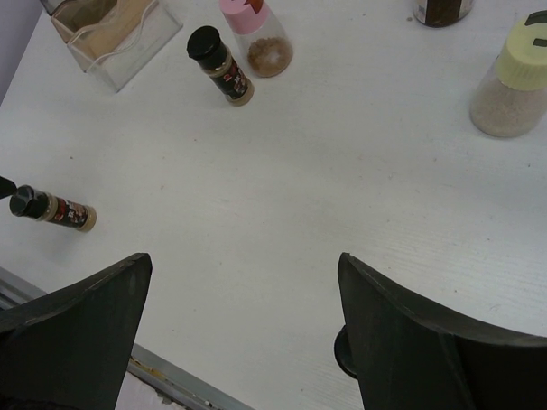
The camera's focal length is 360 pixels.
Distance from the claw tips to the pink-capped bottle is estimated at 357 millimetres.
